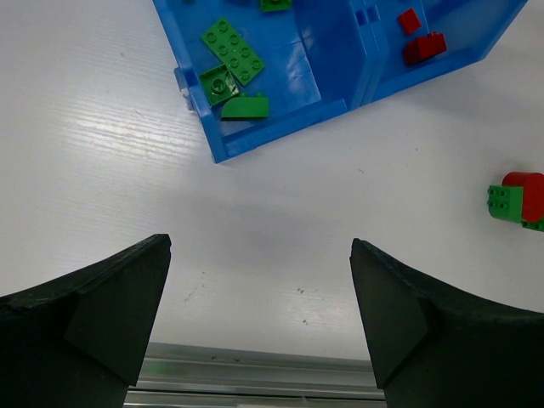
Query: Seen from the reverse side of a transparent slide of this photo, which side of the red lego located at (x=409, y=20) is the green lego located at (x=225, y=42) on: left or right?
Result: right
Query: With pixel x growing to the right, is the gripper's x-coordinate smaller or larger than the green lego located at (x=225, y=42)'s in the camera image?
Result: larger
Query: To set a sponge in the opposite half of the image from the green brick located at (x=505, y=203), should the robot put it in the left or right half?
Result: left
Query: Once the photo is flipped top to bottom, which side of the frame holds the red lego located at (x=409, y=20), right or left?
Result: right
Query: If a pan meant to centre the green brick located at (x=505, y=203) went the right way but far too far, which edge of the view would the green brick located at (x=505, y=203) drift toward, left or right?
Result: left
